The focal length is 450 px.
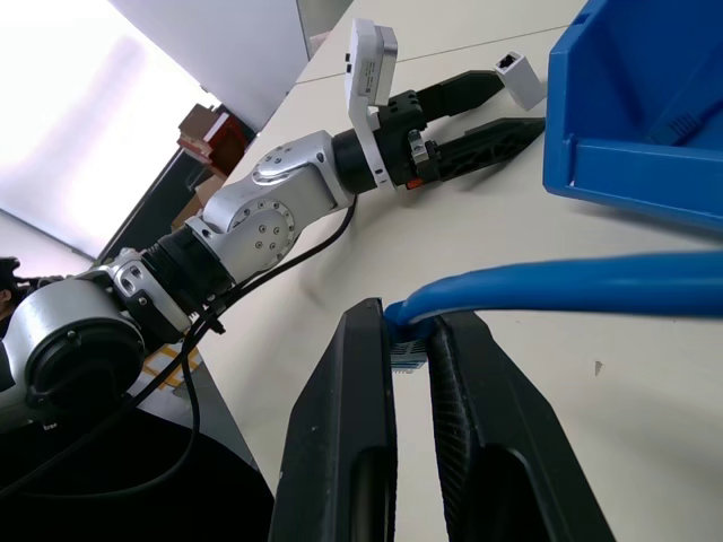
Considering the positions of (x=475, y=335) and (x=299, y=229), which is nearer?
(x=475, y=335)

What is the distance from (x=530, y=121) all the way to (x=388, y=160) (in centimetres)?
9.9

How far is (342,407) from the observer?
63 mm

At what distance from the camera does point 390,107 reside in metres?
0.31

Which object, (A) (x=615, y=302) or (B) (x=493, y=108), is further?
(B) (x=493, y=108)

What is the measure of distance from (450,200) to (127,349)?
0.25 meters

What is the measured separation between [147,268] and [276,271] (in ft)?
0.35

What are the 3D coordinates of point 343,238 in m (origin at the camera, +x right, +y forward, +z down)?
(-0.010, 0.403, -0.029)

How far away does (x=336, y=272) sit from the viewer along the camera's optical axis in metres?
0.39

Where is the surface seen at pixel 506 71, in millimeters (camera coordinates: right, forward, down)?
(100, 294, -132)

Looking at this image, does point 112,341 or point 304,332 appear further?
point 304,332

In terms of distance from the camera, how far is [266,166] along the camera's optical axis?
0.33m

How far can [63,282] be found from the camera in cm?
28.9

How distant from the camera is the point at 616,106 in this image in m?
0.21

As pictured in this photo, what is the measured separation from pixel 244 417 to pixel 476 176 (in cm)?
27.2

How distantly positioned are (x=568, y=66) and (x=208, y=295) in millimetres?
261

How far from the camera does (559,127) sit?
209 millimetres

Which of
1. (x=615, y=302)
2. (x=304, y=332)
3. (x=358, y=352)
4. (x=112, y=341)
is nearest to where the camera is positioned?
(x=615, y=302)

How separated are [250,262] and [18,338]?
14.8cm

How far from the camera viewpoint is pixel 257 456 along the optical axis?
344mm

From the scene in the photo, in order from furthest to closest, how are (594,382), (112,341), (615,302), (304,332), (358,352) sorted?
(304,332) > (112,341) > (594,382) > (358,352) > (615,302)

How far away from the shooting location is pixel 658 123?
22.7 cm

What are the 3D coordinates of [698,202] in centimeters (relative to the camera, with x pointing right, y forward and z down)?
(12.9, 16.6, -2.6)
